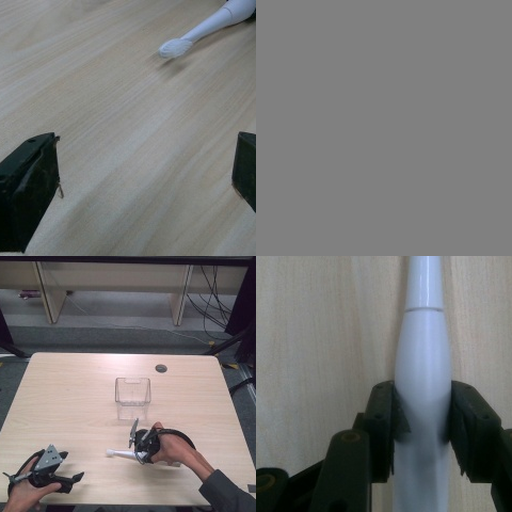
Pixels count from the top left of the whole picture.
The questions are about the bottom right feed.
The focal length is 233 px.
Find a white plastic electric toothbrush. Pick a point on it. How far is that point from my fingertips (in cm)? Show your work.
Where the fingertips would meet: pixel (417, 397), depth ≈ 11.2 cm
White plastic electric toothbrush: pixel (424, 363), depth ≈ 8.0 cm
Ahead = object depth - fingertip depth = 8.0 - 11.2 = -3.2 cm
Right of the fingertips ≈ 0.0 cm
Down from the fingertips ≈ -1.4 cm
Straight-line distance = sqrt(ahead^2 + right^2 + down^2) = sqrt((-3.2)^2 + 0.0^2 + (-1.4)^2) = 3.5 cm
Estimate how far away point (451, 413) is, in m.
0.09
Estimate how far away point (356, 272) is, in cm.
10.4
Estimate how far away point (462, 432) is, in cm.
7.9
